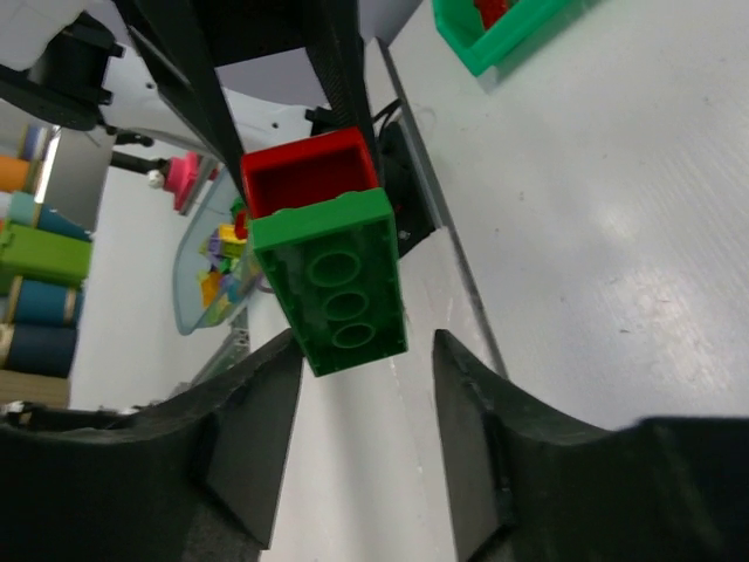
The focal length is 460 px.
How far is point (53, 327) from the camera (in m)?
2.170
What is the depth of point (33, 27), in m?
0.328
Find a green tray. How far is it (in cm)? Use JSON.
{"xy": [476, 46], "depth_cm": 47.4}
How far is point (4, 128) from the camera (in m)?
2.465
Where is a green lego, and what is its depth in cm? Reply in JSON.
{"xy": [325, 254], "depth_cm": 10.4}
